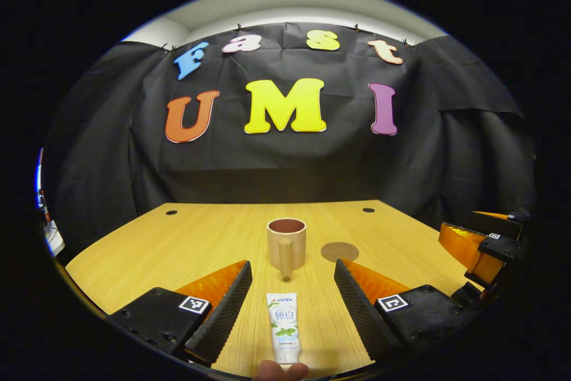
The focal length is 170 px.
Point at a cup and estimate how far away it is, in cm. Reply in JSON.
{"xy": [283, 254], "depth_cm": 25.3}
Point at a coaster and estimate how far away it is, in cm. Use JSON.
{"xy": [335, 250], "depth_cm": 35.8}
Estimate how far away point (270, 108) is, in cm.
62.7
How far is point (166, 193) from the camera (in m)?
0.679
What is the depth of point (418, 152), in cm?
64.0
